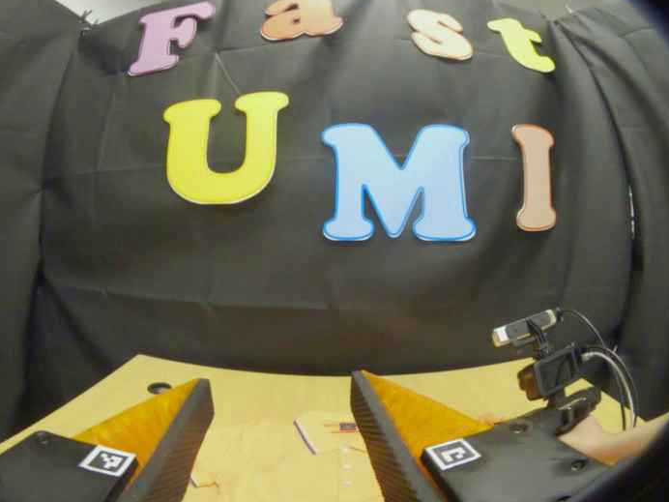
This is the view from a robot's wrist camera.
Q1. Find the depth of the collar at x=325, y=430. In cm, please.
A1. 49.0

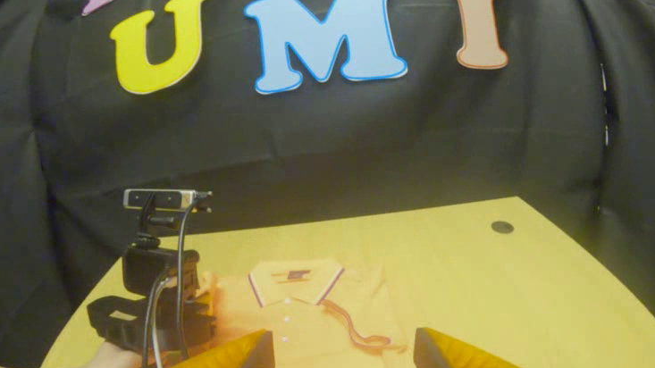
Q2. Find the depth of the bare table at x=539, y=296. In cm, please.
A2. 33.0

